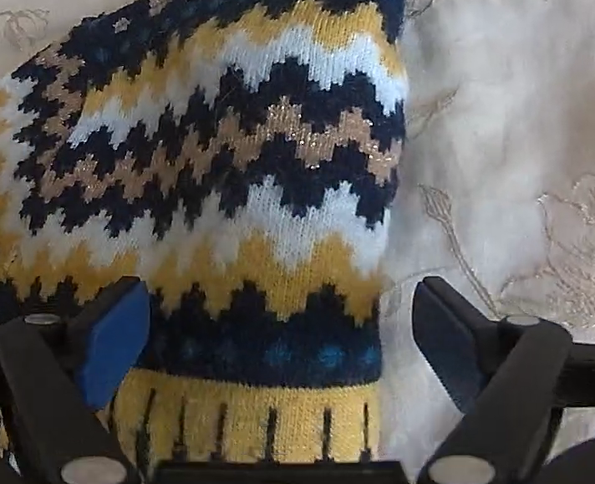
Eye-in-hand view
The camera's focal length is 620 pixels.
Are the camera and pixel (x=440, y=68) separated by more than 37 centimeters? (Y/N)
N
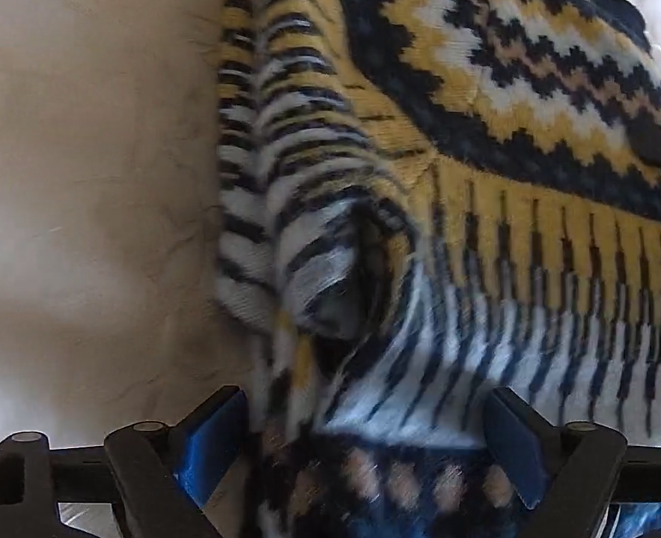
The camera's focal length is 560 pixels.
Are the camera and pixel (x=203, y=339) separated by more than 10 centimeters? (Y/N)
Y
